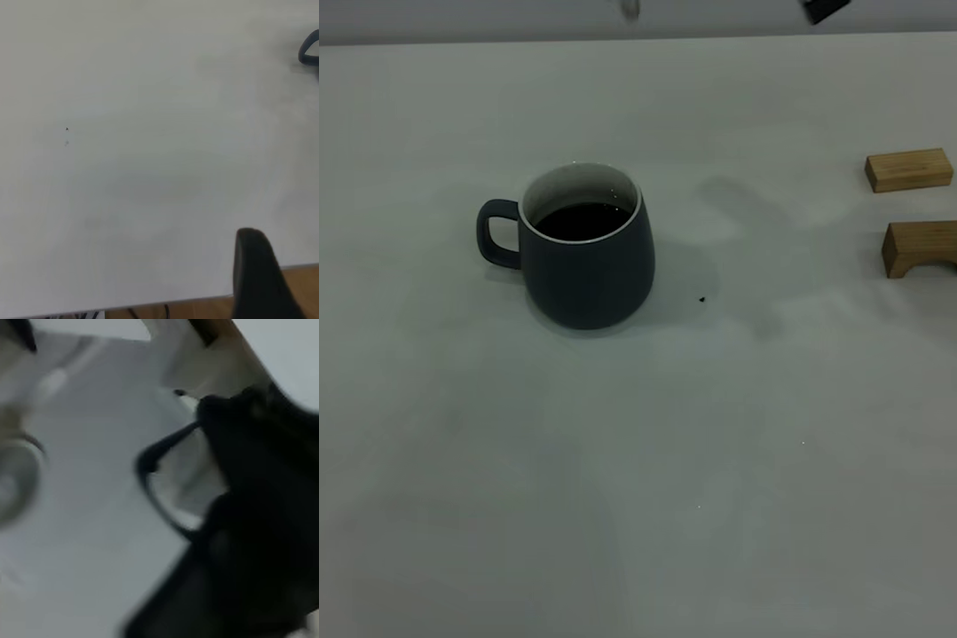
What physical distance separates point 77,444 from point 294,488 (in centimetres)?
124.8

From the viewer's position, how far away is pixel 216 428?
2.641 m

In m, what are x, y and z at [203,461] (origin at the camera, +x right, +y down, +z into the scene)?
(0.156, -0.062, 3.247)

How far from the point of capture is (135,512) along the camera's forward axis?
3684 millimetres

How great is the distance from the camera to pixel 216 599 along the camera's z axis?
114.47 inches

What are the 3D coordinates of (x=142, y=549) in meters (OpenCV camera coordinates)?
(-0.071, 0.290, 3.722)

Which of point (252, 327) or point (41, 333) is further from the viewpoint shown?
point (41, 333)

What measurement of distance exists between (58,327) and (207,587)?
1.451 m

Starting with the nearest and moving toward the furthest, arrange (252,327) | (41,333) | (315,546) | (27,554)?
(252,327) < (41,333) < (315,546) < (27,554)

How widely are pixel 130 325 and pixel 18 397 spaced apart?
6.453 feet

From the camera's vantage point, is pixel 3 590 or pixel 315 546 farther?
pixel 3 590

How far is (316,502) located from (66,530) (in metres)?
1.380

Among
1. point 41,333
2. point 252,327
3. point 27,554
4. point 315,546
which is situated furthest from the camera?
point 27,554

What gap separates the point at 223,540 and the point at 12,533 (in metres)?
1.000

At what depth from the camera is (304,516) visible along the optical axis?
8.668 ft

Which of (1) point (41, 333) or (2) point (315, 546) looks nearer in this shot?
(1) point (41, 333)

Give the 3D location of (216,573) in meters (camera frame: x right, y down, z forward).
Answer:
(0.178, 0.305, 2.905)

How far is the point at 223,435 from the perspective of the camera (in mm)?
2642

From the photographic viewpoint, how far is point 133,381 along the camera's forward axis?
3.591 m

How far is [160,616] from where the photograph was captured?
298.9 centimetres

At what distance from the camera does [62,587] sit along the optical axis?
144.41 inches

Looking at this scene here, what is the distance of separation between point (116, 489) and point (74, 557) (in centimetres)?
31.5

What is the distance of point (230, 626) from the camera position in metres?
2.913
